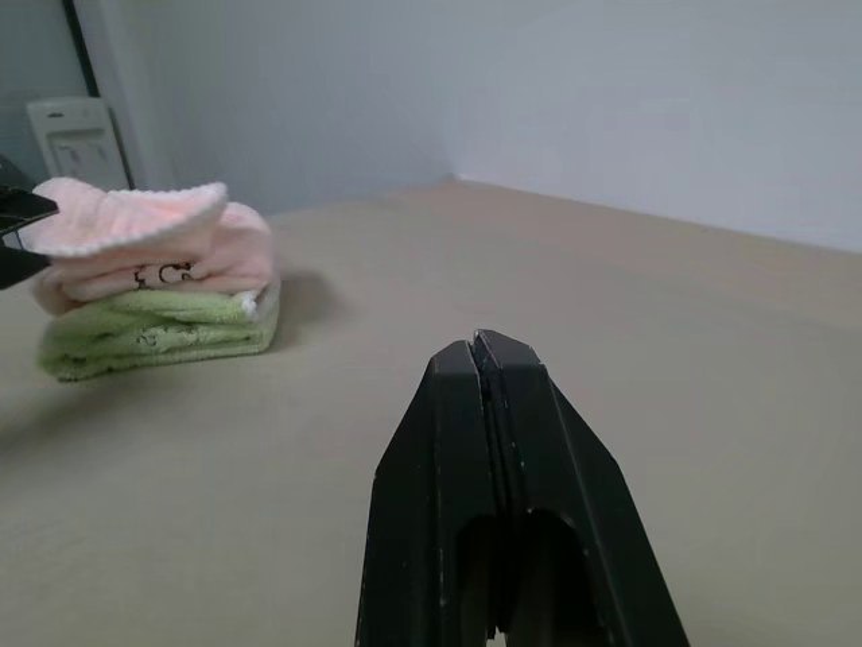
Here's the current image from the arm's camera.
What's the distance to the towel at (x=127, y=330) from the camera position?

About 14.8 in

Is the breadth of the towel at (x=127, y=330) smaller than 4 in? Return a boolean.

True

